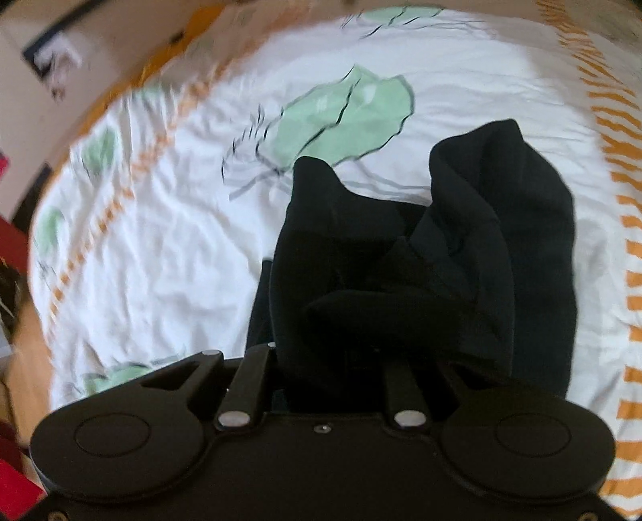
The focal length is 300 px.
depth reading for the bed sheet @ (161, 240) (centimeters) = 36.2
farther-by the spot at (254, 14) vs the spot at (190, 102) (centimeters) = 19.8
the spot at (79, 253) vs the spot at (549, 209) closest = spot at (549, 209)
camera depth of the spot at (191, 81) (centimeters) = 61.4
